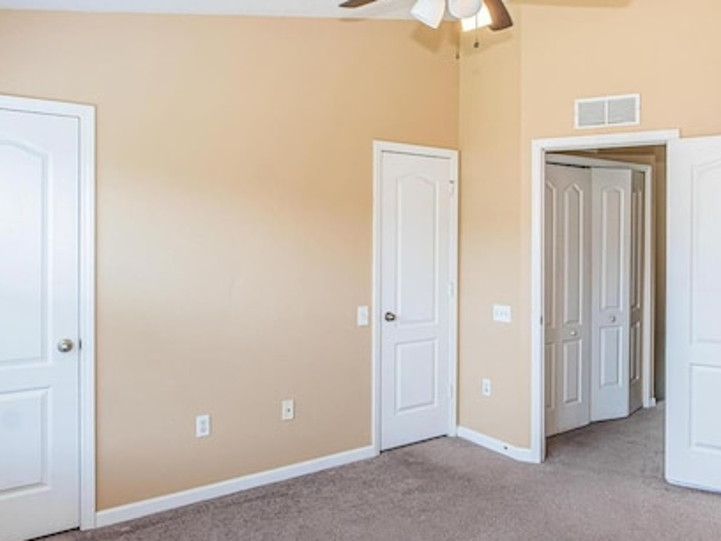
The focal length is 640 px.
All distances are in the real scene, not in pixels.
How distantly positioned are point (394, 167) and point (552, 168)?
1.22m

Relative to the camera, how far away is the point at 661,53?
3.61 m

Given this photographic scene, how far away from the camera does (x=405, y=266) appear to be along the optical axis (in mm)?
4578

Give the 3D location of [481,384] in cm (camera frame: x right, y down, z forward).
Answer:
(89, 83, 465)

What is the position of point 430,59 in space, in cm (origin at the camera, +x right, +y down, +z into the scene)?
(51, -155, 460)

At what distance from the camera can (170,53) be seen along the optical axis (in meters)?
3.60

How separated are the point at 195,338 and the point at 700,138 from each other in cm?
309

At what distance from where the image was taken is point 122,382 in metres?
3.57

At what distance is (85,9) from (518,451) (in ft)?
12.1

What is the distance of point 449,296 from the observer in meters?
4.78

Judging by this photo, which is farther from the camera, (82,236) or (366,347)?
(366,347)

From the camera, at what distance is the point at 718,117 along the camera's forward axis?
3.43m

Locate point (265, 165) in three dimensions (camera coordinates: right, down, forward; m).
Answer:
(-0.57, -0.64, 3.94)

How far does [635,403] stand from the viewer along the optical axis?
17.6 ft

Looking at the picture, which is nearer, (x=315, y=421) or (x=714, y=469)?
(x=714, y=469)

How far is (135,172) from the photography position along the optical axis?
3.54m

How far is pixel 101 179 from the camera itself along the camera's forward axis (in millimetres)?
3452

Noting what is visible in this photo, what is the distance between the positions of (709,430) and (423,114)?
277 centimetres

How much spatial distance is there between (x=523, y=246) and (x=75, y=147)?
9.03ft

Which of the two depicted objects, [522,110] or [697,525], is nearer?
[697,525]

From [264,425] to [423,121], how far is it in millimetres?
2344
